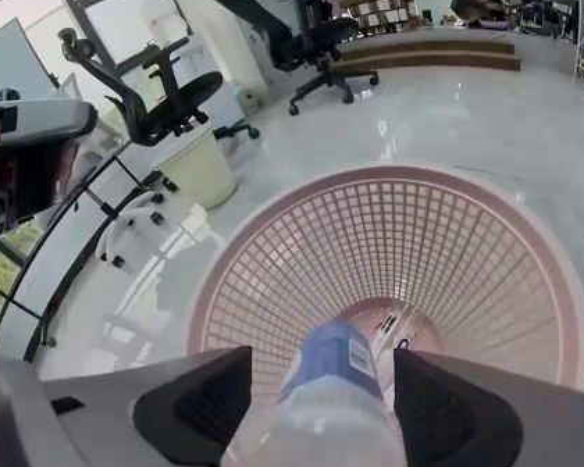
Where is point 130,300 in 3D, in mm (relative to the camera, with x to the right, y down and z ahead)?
(-653, 255, 722)

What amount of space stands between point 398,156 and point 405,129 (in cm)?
21.2

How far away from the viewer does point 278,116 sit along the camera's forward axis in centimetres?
151.5

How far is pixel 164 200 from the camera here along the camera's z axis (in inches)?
51.38

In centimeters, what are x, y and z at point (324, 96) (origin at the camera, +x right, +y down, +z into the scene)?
(22.6, -105.6, 146.1)

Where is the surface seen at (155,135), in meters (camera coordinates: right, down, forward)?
(-0.771, -0.549, 1.044)

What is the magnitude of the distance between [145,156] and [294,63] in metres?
1.437

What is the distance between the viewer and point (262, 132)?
1.360 meters

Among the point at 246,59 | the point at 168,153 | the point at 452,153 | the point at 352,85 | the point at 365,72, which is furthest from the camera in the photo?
the point at 246,59

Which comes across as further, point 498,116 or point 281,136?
point 281,136

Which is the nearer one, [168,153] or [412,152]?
[412,152]

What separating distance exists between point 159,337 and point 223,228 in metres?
0.405

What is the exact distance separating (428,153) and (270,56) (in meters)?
1.237

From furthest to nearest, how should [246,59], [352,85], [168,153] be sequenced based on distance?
[246,59] → [352,85] → [168,153]

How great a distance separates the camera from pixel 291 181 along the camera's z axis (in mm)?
766

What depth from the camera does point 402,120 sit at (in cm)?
78.9

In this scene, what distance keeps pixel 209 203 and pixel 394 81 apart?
4.907 ft

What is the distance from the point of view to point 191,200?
3.528 ft

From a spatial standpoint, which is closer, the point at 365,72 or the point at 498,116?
the point at 498,116

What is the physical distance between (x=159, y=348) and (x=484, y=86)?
1.927 meters

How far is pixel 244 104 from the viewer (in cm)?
190.4

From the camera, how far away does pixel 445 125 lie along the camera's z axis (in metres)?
0.650

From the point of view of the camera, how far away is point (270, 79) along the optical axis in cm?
188.4
